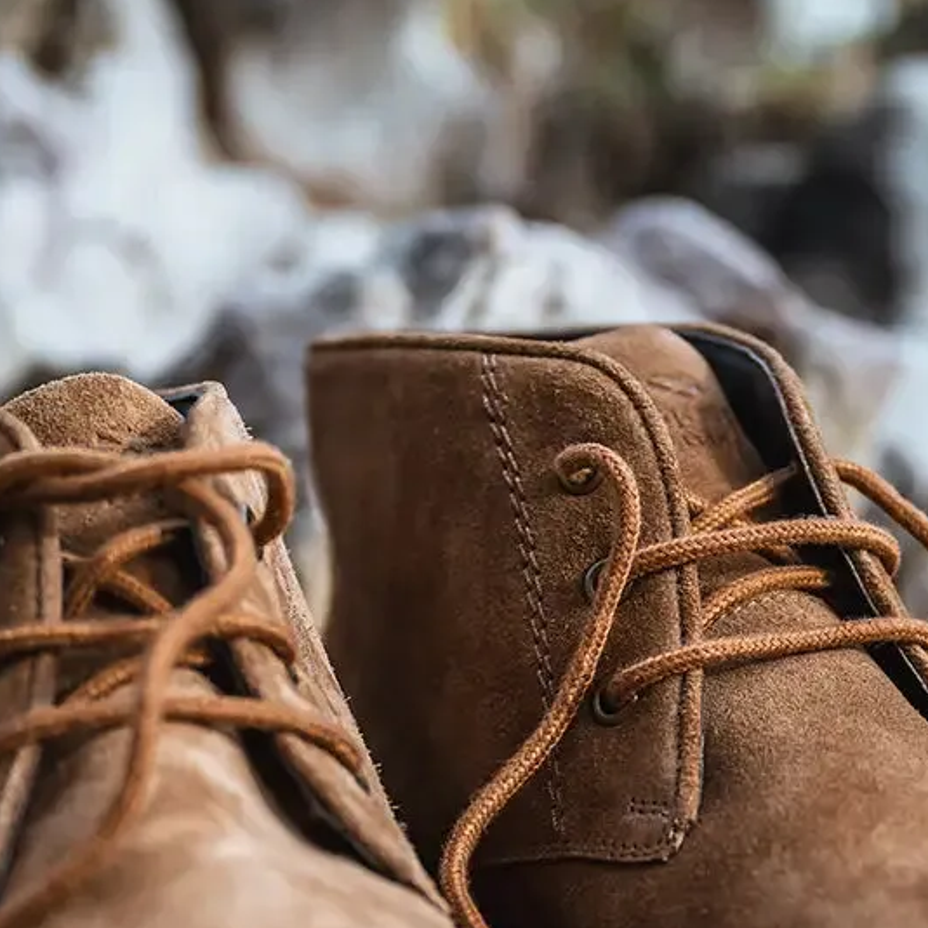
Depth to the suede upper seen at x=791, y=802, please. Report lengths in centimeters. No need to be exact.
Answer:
46 centimeters or so.
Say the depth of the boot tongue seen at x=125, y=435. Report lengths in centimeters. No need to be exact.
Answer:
Depth: 46 centimeters.
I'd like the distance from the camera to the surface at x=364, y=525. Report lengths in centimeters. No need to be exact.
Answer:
53 centimeters from the camera.
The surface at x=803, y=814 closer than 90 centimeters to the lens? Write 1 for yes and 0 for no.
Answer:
1
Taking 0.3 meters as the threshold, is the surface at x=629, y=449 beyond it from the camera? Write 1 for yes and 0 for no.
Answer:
1
